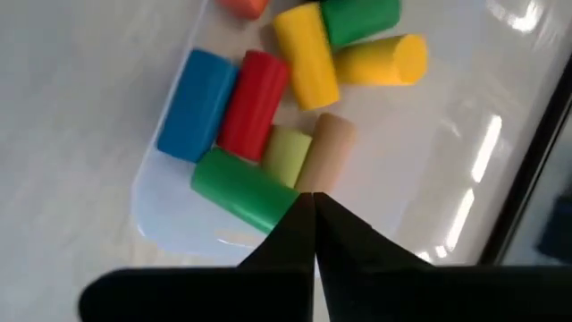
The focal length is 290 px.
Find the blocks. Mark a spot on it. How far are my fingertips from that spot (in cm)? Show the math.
Where the fingertips would meet: pixel (311, 211), depth ≈ 10.9 cm
Blocks: pixel (255, 103), depth ≈ 16.9 cm
Forward = object depth − fingertip depth = 16.9 − 10.9 = 6.0 cm
Right of the fingertips ≈ -2.7 cm
Down from the fingertips ≈ -5.3 cm
Straight-line distance = √(forward² + right² + down²) = √(6.0² + (-2.7)² + (-5.3)²) = 8.4 cm
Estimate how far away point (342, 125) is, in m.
0.200
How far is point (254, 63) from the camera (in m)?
0.169
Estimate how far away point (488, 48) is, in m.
0.288
